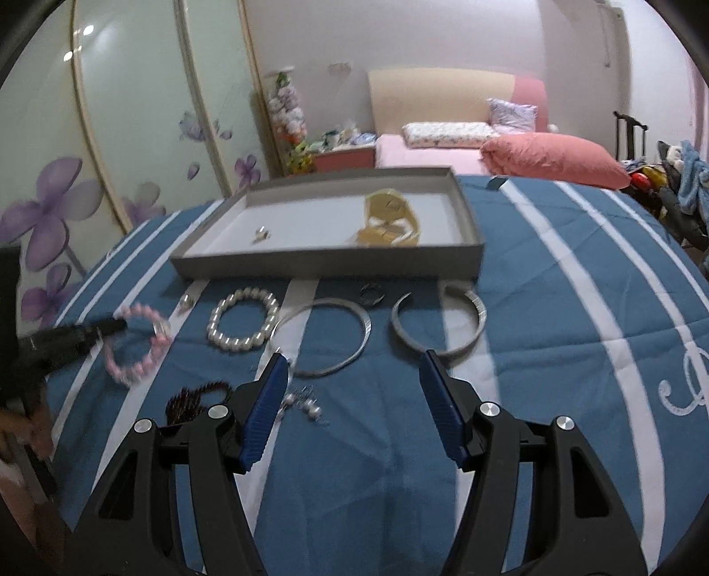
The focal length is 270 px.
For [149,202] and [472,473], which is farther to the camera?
[149,202]

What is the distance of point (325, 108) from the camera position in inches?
72.74

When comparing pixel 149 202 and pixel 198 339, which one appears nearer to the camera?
pixel 198 339

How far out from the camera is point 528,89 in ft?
4.599

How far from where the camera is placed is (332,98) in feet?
5.855

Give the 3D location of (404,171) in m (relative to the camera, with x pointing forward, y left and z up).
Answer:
(0.356, -0.070, 0.163)

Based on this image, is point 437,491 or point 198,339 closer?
point 437,491

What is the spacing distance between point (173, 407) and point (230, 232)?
0.263 m

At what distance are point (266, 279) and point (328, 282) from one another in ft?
0.210

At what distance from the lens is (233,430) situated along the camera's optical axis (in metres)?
0.068

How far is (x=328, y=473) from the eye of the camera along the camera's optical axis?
12.0 cm

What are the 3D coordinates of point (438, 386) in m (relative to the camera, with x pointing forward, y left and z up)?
(0.090, -0.030, -0.035)

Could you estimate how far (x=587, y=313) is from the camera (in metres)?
0.162

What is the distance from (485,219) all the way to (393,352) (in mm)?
207

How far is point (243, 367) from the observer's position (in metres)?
0.181

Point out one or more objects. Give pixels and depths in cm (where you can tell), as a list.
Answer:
- bed (432, 158): 138.2 cm
- wardrobe door (129, 89)
- cluttered pink nightstand (341, 157): 180.7 cm
- padded headboard (439, 95): 162.4 cm

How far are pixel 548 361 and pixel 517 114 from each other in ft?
7.244

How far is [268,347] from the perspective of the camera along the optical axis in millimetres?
192
